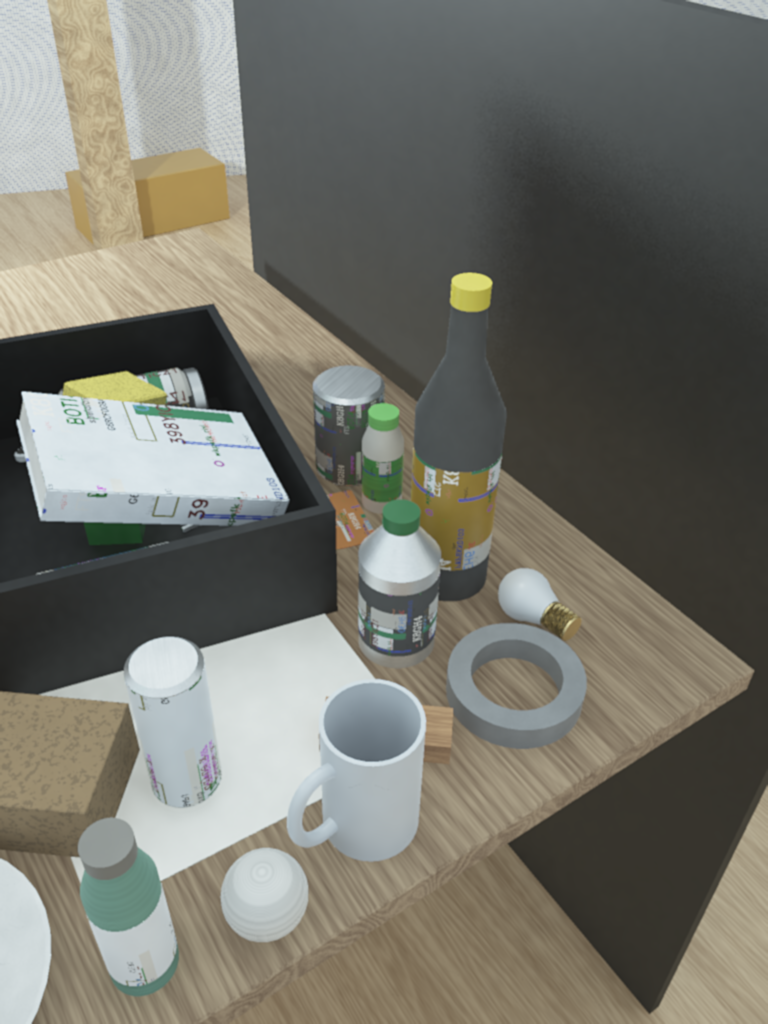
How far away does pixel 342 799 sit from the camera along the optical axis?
60.7 centimetres

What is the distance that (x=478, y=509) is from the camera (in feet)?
2.57

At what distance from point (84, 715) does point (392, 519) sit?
0.27m

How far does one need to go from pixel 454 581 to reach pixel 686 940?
0.71 metres

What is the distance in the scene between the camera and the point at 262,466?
2.673ft

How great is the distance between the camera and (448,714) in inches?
28.33

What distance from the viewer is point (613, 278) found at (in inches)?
35.66

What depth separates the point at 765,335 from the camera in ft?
2.56

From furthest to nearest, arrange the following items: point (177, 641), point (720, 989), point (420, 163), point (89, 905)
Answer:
point (720, 989) > point (420, 163) > point (177, 641) > point (89, 905)

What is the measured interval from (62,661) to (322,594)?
0.735 feet

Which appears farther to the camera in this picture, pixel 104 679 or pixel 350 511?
pixel 350 511

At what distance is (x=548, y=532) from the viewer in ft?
3.04

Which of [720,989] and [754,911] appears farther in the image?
[754,911]

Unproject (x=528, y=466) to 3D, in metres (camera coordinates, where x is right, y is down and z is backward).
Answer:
(0.180, -0.057, -1.134)

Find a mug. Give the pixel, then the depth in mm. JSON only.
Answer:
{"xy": [360, 790], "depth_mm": 591}

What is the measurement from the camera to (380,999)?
4.462 ft

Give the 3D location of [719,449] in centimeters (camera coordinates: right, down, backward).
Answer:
(31.9, -5.9, -86.7)

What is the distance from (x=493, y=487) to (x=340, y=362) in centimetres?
45.9
